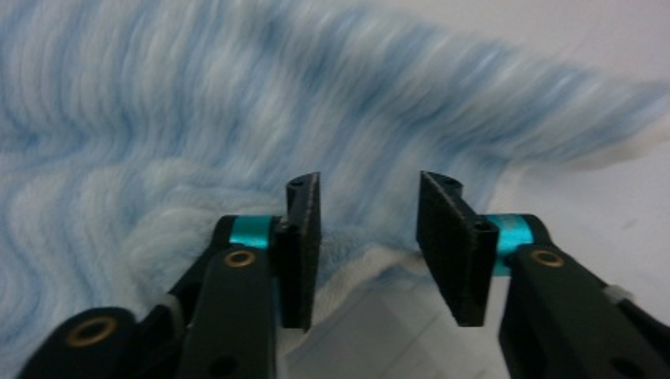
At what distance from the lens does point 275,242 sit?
0.075m

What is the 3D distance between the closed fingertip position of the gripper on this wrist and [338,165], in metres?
0.024

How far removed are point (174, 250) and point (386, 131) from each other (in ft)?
0.281

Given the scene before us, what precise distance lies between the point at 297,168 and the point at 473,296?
0.078 metres

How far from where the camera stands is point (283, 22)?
154mm

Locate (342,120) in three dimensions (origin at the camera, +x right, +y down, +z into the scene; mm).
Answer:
(3, -28, 140)

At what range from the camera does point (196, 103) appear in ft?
0.482

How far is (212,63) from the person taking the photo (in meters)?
0.154

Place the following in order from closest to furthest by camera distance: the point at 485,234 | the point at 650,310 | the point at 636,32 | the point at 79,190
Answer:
the point at 485,234
the point at 650,310
the point at 79,190
the point at 636,32

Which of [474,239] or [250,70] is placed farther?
[250,70]

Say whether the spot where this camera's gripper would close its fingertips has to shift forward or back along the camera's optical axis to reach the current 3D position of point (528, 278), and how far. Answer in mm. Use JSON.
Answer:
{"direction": "back", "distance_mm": 51}

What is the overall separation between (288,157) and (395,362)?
0.262 ft

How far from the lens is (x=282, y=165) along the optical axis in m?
0.131

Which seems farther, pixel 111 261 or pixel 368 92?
pixel 368 92

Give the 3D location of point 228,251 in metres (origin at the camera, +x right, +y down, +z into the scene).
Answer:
(-0.022, 0.013, 0.071)

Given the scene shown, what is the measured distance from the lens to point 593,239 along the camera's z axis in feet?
0.370

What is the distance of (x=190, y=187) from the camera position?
0.412 feet

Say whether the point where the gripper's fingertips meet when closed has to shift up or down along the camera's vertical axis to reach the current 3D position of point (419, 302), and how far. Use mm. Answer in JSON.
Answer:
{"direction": "down", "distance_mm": 29}

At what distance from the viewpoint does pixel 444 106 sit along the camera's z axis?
132 millimetres

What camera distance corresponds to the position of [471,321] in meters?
0.075

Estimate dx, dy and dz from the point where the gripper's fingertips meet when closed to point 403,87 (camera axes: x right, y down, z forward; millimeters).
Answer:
(19, -47, 24)

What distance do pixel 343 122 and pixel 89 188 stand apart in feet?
0.323

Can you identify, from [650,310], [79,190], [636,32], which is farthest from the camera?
[636,32]

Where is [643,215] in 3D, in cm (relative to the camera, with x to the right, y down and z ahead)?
(10.5, 0.9, 11.5)

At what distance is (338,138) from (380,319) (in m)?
0.069
